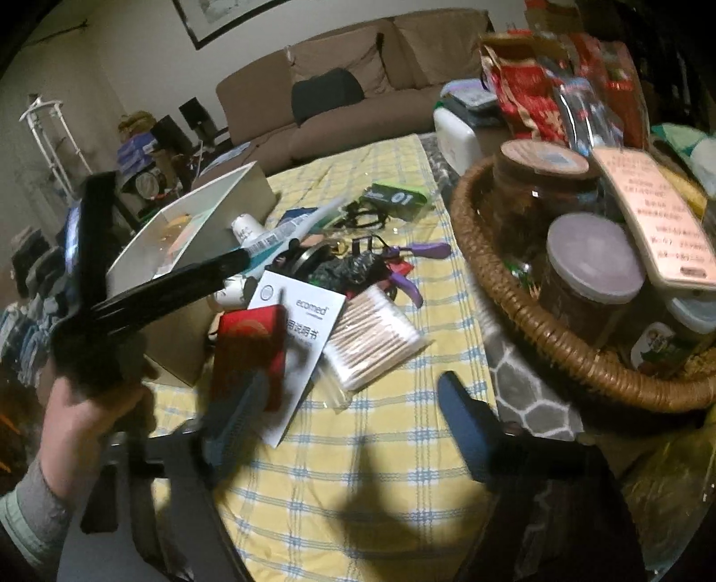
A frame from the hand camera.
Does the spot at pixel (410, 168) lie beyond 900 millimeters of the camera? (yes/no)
No
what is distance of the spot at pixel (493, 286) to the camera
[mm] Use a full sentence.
The camera depth at the spot at pixel (493, 286) is 152 millimeters.
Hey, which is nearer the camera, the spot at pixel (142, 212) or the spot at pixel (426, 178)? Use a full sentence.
Between the spot at pixel (142, 212) and the spot at pixel (426, 178), the one more in the foreground is the spot at pixel (426, 178).
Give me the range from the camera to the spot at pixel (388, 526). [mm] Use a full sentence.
The range from the camera to the spot at pixel (388, 526) is 133 millimeters.
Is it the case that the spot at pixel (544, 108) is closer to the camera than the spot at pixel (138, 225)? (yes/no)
Yes
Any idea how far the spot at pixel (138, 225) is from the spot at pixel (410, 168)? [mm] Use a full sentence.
The distance separating the spot at pixel (138, 225) and the spot at pixel (410, 168) is roughly 1653 millimeters.
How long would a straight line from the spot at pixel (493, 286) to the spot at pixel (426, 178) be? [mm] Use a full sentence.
The spot at pixel (493, 286) and the spot at pixel (426, 178) are 308 millimeters apart.
